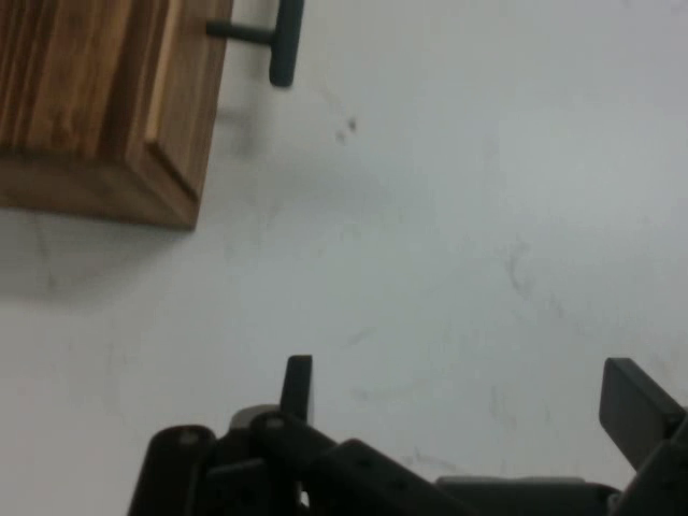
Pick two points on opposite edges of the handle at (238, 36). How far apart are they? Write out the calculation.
Actual span ≈ 5.6 cm
Endpoints: (206, 32), (298, 44)
Span in pixels = √((298 − 206)² + (44 − 32)²) = 93 px
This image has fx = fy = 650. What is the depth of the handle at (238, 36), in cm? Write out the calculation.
Distance from the camera = focal length × actual span / span in pixels = 650 × 5.6 / 93 = 39.1 cm
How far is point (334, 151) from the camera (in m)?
0.453
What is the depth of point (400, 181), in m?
0.448
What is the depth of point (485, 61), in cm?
46.3
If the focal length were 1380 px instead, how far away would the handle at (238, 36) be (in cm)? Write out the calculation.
Distance from the camera = focal length × actual span / span in pixels = 1380 × 5.6 / 93 = 83.1 cm
